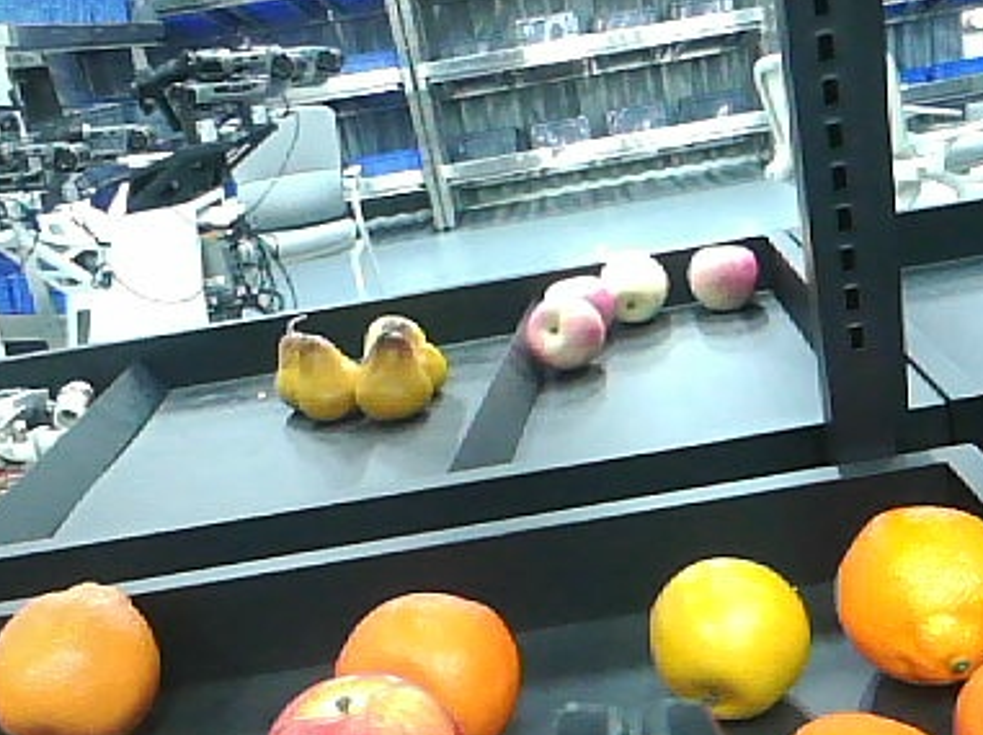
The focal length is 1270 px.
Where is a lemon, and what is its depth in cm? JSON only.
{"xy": [728, 630], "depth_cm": 64.4}
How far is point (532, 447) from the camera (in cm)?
117.5
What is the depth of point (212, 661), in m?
0.820
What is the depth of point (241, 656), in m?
0.819
